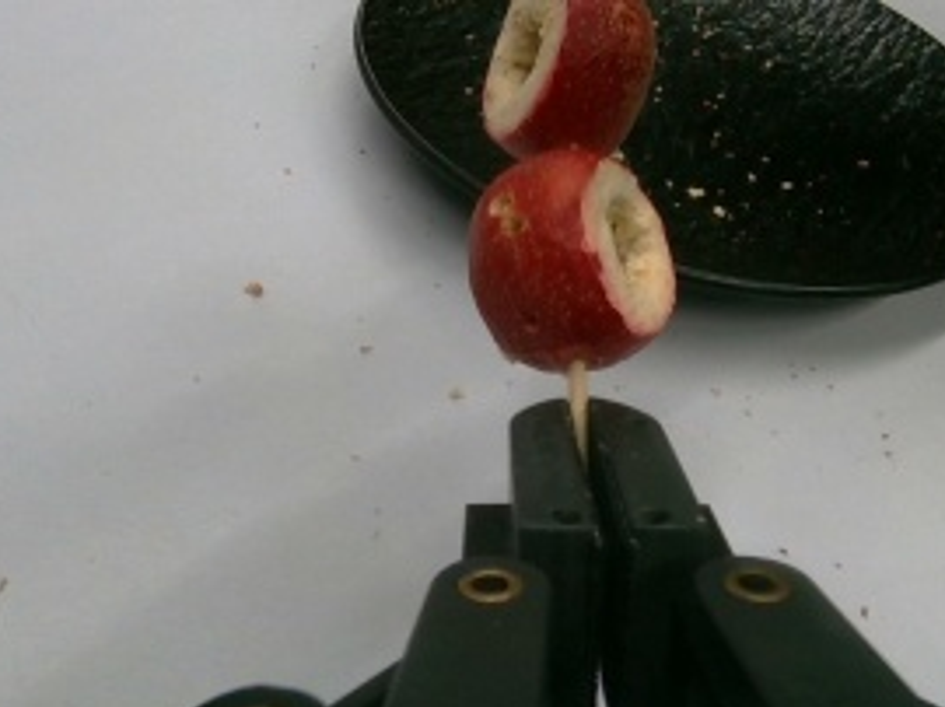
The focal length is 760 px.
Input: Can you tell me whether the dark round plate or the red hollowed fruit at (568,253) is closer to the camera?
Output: red hollowed fruit
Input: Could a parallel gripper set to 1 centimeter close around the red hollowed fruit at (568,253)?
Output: No.
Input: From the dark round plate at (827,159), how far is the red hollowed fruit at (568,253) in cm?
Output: 19.3
